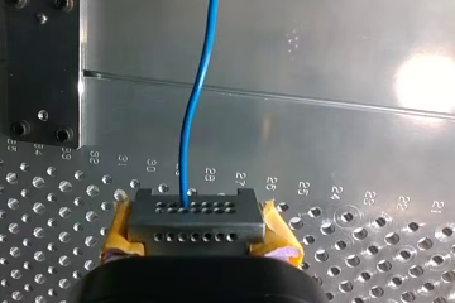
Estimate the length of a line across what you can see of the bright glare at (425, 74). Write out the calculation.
True size ~ 3.0 cm
Edge pixels: (425, 54), (425, 109)
Size in pixels = 109 - 54 = 55 px
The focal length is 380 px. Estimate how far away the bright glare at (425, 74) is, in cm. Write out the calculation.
Depth = focal length * true size / size in pixels = 380 * 3.0 / 55 = 20.7 cm
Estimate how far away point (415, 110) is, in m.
0.219
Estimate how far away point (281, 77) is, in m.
0.225
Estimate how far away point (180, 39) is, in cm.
22.8
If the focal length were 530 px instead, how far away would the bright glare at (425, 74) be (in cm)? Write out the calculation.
Depth = focal length * true size / size in pixels = 530 * 3.0 / 55 = 28.9 cm
